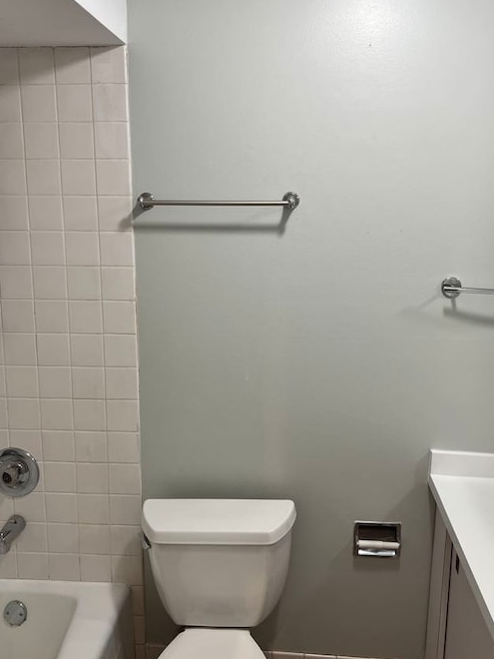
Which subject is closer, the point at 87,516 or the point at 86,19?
the point at 86,19

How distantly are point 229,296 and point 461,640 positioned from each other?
1.13 m

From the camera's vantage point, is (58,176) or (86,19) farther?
(58,176)

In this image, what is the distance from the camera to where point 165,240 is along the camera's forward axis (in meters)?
1.70

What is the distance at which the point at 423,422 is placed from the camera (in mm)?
1774

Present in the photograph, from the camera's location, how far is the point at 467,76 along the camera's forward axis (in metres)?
1.55

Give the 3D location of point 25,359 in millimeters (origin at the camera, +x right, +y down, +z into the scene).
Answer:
(-677, 92, 1798)

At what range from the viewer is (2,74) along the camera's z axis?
5.29 feet

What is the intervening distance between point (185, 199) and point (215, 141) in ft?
0.60

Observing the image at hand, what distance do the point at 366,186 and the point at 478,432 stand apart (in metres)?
0.80

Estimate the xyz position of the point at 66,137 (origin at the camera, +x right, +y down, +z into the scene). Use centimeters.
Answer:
(-51, -54, 164)

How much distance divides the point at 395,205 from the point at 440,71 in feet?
1.21

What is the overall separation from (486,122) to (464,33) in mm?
239

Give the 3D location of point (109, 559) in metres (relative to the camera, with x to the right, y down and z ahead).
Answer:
(-0.45, 0.74, 1.93)

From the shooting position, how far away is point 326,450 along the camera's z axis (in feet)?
5.98

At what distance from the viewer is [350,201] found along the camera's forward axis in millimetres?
1646

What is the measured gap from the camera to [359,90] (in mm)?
1575

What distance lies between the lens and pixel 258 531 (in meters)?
1.66

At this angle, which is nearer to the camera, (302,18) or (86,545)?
(302,18)

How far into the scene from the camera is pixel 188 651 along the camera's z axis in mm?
1625

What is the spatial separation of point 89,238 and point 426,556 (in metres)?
1.43
